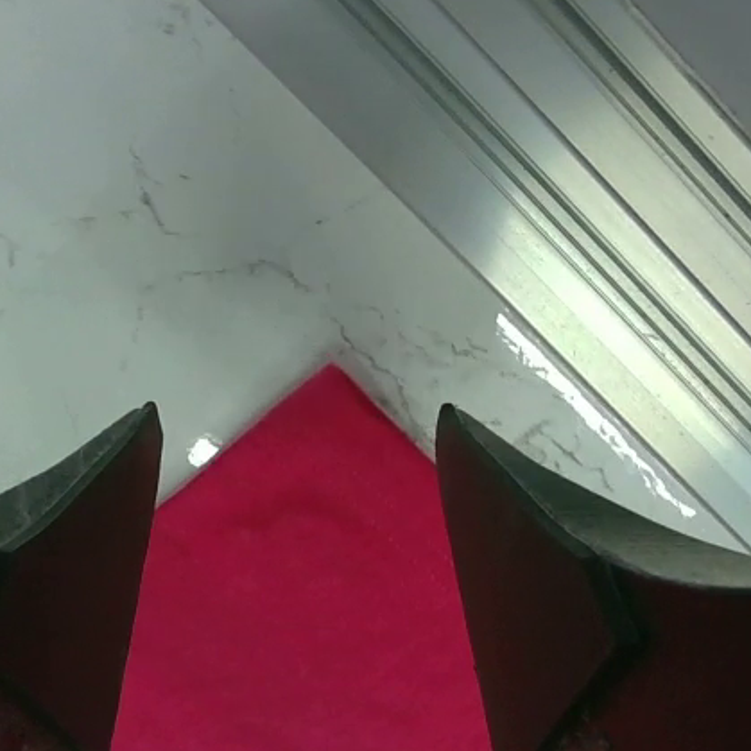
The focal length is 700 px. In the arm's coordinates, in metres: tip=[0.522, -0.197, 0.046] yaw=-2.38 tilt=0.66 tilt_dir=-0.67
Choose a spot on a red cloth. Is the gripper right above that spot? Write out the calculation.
Red cloth: at (302, 631)
Where the gripper would land: (307, 390)
Offset right in the image ≈ -0.002 m
Offset up in the image ≈ -0.070 m
Image right, in the arm's axes = (cos(yaw), sin(yaw)) = (cos(-2.38), sin(-2.38)) = (-0.724, -0.690)
Image up, in the arm's axes = (-sin(yaw), cos(yaw)) = (0.690, -0.724)
Move = offset right * image right + offset up * image up = -0.002 * (-0.724, -0.690) + (-0.070) * (0.690, -0.724) = (-0.047, 0.052) m
New position = tip + move = (0.522, -0.197) + (-0.047, 0.052) = (0.475, -0.145) m
Distance to move = sqrt((-0.047)^2 + 0.052^2) = 0.070 m
Lined up (within 0.02 m)? 0.070 >= 0.02, so no
